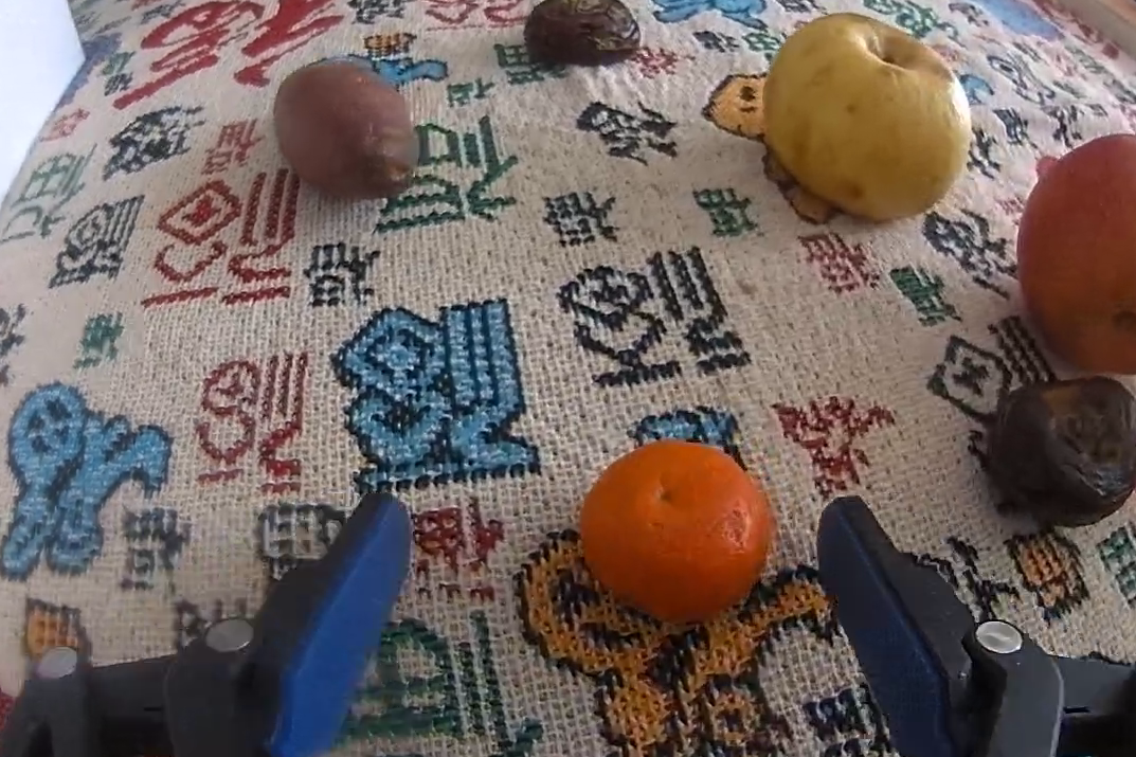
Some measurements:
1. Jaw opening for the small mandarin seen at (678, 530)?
3.3 cm
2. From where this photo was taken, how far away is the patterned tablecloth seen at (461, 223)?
18.0 cm
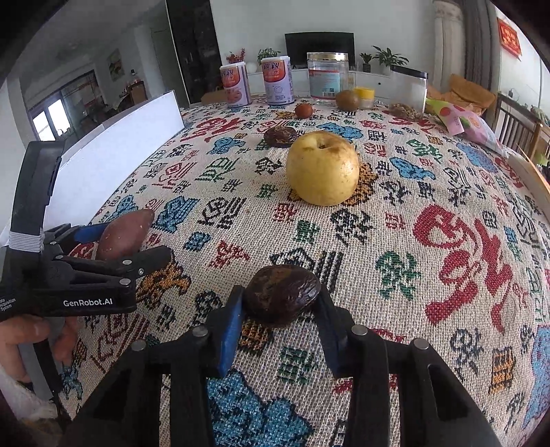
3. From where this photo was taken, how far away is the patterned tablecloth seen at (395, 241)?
14.7 cm
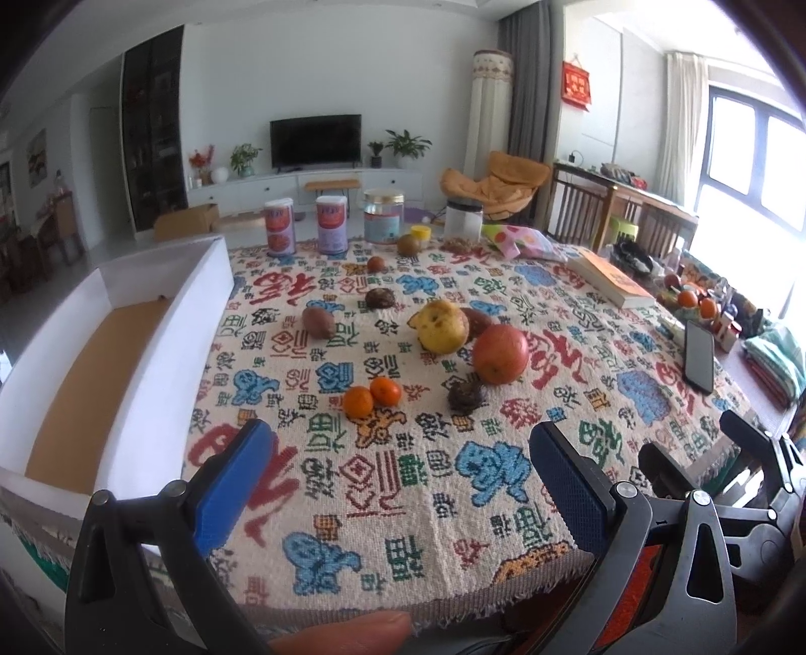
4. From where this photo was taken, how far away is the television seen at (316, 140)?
242.9 cm
